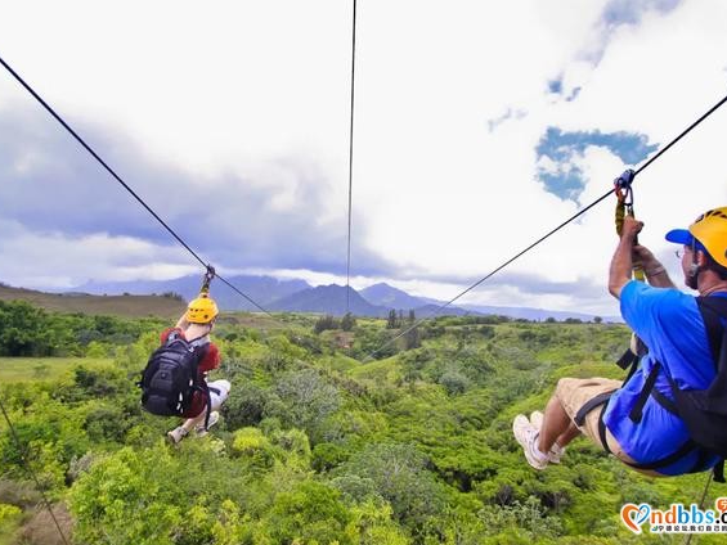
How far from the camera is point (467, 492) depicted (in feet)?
108

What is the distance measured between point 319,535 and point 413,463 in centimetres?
1596

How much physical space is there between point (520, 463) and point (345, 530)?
23.9 m

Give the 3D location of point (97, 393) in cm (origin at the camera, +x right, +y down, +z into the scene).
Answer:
(-2035, 933, 3275)

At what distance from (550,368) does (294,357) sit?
43.0 metres

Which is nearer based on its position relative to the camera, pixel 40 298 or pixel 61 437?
pixel 61 437

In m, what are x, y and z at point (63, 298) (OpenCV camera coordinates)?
(-44.70, 4.00, 64.08)

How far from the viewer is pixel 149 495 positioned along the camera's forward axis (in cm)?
1981

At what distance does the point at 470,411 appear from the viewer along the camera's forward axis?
52.5 m

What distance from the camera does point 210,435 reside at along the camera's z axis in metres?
30.3

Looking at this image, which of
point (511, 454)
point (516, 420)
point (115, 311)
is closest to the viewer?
point (516, 420)

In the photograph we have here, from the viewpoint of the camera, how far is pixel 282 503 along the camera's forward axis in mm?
19862

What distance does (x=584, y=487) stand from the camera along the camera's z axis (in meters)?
33.8

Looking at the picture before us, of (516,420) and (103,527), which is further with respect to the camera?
(103,527)

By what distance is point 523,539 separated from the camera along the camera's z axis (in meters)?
21.9

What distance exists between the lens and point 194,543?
1934 centimetres

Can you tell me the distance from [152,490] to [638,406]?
2259cm

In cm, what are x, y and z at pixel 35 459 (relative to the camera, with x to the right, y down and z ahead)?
(-1753, 1004, 2298)

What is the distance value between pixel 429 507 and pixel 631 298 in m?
28.4

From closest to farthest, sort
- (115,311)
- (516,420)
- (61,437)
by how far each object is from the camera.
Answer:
1. (516,420)
2. (61,437)
3. (115,311)

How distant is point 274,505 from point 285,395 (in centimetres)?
2226

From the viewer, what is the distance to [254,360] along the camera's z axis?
50.1m

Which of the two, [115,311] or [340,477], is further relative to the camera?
[115,311]
